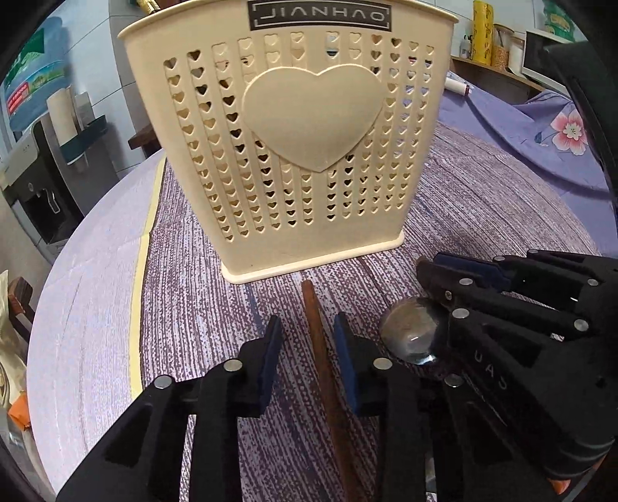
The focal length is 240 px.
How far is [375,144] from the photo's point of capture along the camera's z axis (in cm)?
9.8

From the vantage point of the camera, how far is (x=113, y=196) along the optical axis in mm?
251

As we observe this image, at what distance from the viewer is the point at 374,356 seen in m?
0.083

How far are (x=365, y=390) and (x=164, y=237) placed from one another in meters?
0.199

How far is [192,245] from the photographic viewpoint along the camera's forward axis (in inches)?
6.87

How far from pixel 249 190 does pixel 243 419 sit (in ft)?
0.369

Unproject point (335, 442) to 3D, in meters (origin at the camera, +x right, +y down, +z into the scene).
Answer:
(0.013, 0.087, 0.088)

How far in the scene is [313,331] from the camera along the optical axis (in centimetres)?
12.6

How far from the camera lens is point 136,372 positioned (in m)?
0.109

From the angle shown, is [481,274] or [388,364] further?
[481,274]

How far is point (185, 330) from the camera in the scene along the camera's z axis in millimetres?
129

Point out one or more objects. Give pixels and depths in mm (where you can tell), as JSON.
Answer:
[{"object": "cream plastic utensil holder", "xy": [309, 155], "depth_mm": 95}, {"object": "metal spoon", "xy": [411, 338], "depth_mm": 114}, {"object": "water dispenser", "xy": [35, 162]}]

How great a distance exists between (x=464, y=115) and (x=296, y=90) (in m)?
0.663

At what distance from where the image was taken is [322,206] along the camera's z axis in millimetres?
121

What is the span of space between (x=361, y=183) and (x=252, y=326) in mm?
99

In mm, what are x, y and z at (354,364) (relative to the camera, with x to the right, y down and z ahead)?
(16, 38, 78)

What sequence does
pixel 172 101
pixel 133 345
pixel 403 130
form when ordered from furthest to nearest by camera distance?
pixel 133 345 > pixel 403 130 > pixel 172 101

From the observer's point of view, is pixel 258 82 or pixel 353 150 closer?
pixel 258 82
